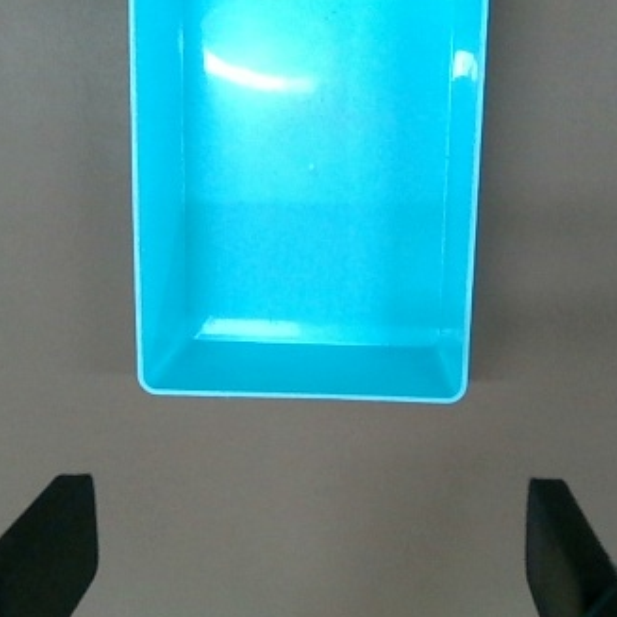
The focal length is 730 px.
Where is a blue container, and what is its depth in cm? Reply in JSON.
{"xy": [310, 70], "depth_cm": 59.6}
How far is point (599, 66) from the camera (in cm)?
59.4
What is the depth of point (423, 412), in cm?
64.3
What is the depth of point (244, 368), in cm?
58.0
